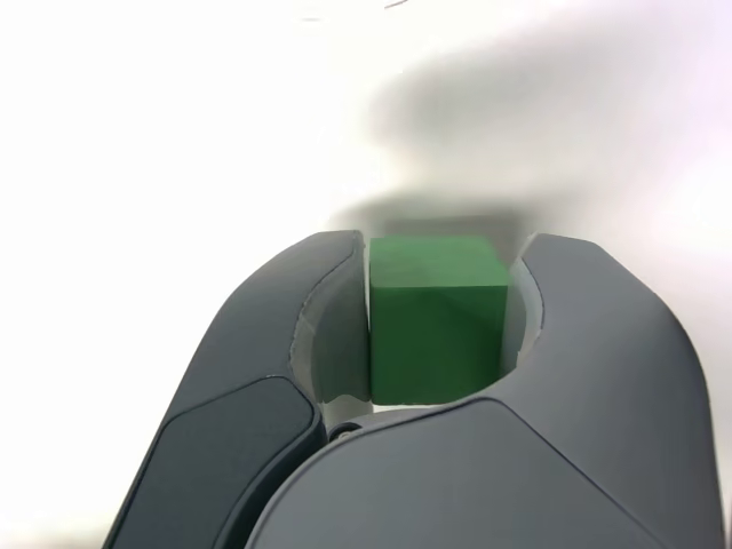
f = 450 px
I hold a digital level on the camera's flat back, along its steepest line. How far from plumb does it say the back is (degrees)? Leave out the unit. 65
